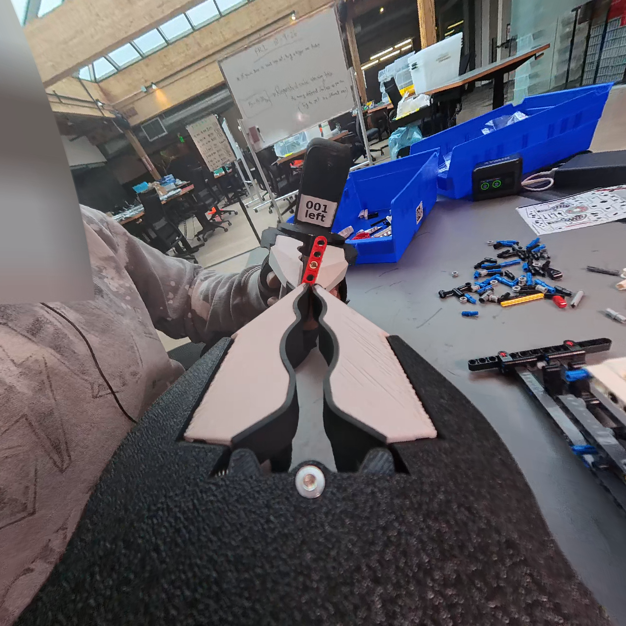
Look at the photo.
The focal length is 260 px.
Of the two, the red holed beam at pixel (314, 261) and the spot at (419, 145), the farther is the spot at (419, 145).
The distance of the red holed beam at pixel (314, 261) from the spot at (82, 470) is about 237 millimeters.
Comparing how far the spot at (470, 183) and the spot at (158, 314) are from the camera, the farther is the spot at (470, 183).
